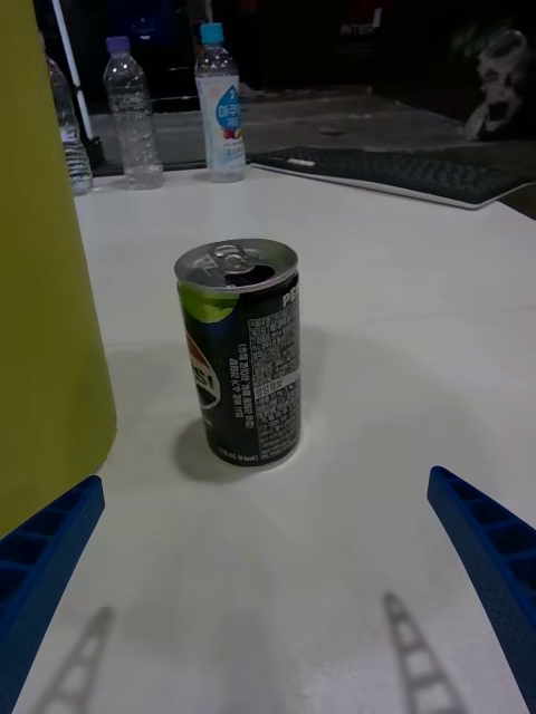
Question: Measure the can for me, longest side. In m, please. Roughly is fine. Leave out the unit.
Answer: 0.11

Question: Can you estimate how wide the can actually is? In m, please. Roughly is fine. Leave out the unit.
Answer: 0.05

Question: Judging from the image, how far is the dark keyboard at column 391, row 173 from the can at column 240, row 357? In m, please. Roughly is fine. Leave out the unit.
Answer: 0.55

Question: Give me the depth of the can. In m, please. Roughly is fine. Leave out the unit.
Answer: 0.18

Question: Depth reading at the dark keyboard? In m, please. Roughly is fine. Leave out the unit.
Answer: 0.62

